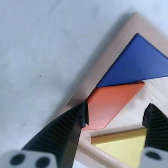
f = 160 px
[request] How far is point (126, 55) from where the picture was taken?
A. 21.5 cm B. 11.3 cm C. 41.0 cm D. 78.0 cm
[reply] B
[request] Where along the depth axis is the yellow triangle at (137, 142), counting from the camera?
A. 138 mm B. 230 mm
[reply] A
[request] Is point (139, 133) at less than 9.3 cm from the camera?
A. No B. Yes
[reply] A
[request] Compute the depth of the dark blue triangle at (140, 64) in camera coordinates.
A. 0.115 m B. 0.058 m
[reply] A
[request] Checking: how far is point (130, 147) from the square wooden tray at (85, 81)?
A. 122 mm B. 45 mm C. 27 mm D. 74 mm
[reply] D
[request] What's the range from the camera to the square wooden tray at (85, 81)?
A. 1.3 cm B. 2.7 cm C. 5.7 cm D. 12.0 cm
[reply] D
